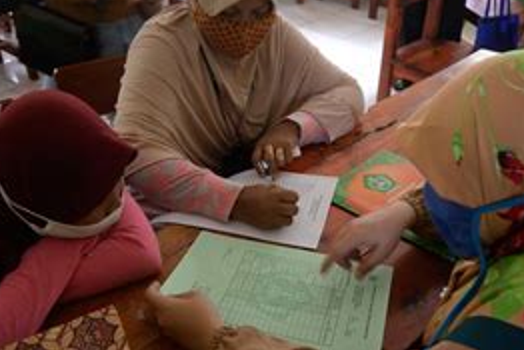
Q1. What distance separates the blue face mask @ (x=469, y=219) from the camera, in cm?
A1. 71.5 centimeters

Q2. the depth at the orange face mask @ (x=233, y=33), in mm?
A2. 1204 millimeters

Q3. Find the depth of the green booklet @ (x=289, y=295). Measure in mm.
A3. 896 millimeters

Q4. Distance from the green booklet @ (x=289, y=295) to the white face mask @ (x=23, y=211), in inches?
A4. 14.1 inches

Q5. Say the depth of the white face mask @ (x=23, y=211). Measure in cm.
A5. 88.6 centimeters

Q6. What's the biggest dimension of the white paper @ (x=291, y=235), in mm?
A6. 271 millimeters

